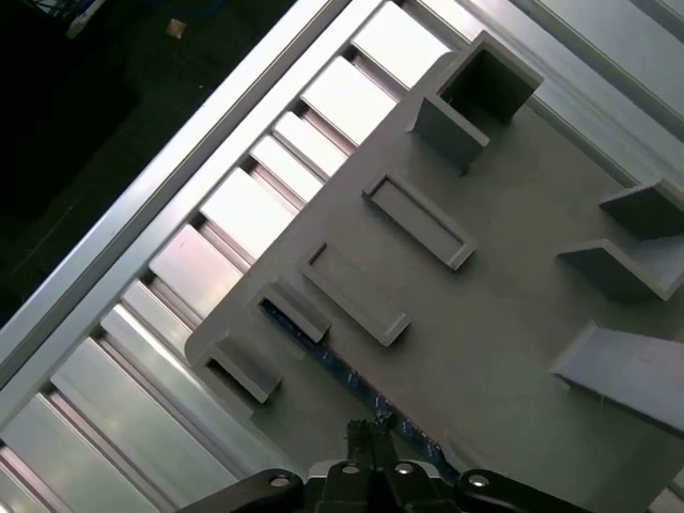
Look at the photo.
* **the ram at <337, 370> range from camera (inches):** 7.9
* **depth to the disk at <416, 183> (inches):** no disk in view
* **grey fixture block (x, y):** <513, 321>
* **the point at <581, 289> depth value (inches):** 8.0
